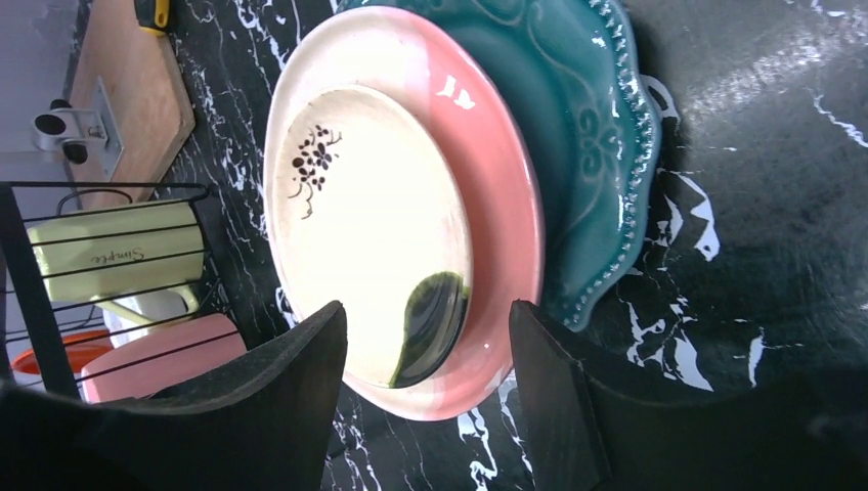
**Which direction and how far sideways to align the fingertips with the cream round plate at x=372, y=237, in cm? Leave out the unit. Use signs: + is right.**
-3.1

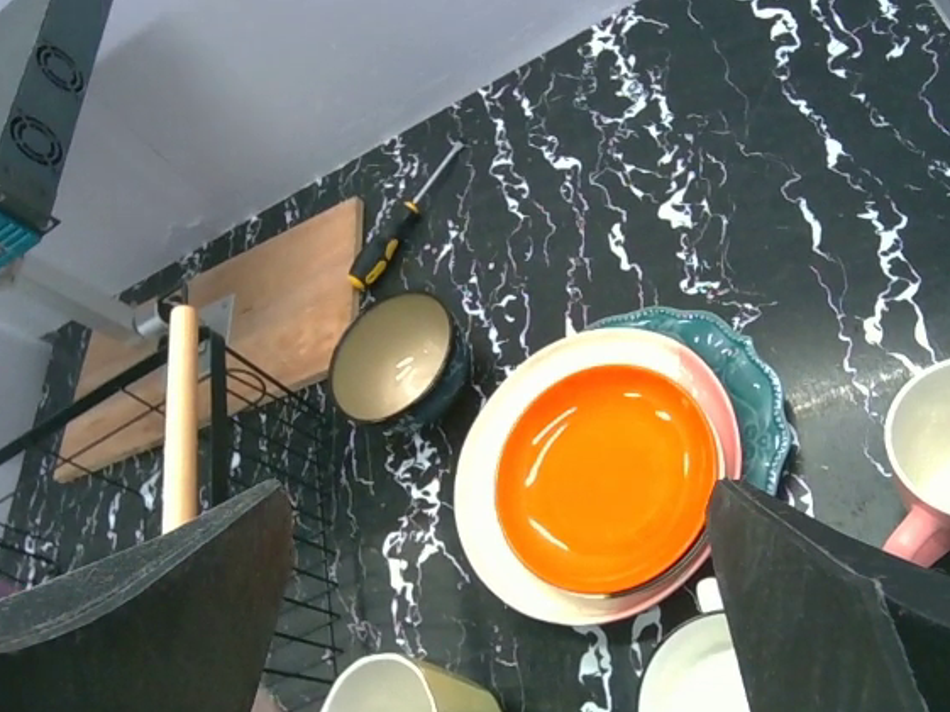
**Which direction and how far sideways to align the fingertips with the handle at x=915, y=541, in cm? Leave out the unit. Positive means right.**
19.1

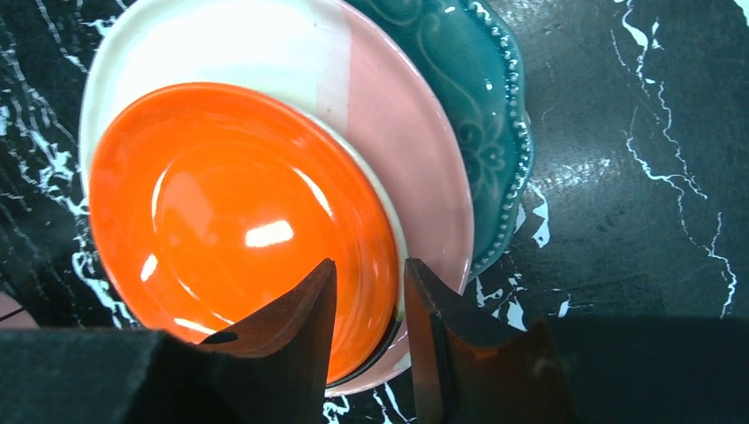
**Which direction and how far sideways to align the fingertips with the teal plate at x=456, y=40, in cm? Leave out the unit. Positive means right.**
3.5

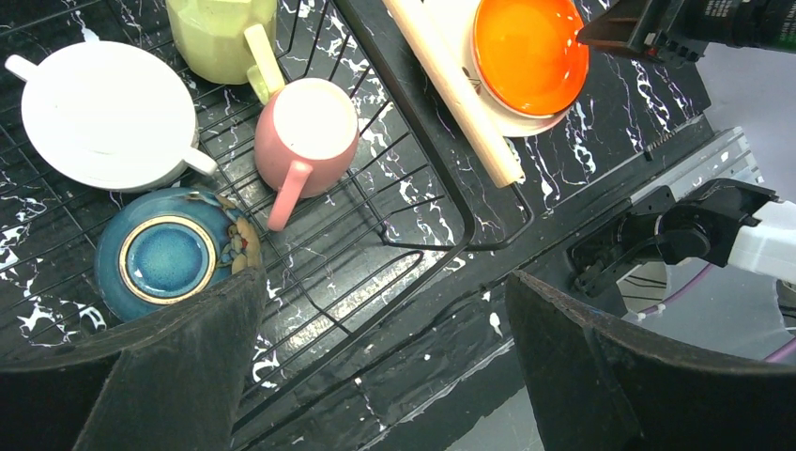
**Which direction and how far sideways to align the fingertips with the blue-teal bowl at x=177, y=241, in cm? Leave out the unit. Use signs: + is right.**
-14.4

